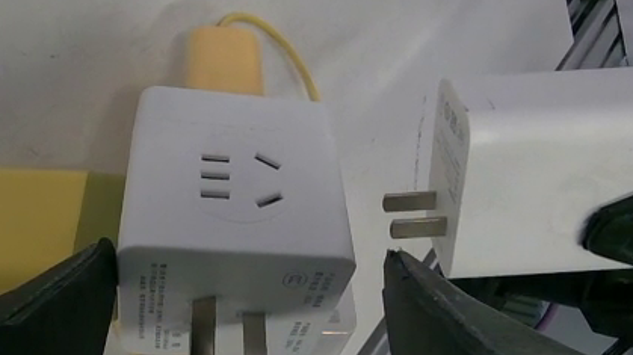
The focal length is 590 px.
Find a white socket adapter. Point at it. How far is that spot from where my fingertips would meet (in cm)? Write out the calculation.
Where the fingertips would meet: pixel (249, 260), depth ~ 14.9 cm
White socket adapter: pixel (236, 237), depth ~ 14.8 cm
Forward = object depth - fingertip depth = 14.8 - 14.9 = -0.1 cm
Right of the fingertips ~ -0.3 cm
Down from the fingertips ~ -0.6 cm
Total distance = sqrt(forward**2 + right**2 + down**2) = sqrt((-0.1)**2 + (-0.3)**2 + (-0.6)**2) = 0.7 cm
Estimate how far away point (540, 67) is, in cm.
45.9
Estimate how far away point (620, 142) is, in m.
0.14
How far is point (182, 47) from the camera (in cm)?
23.7
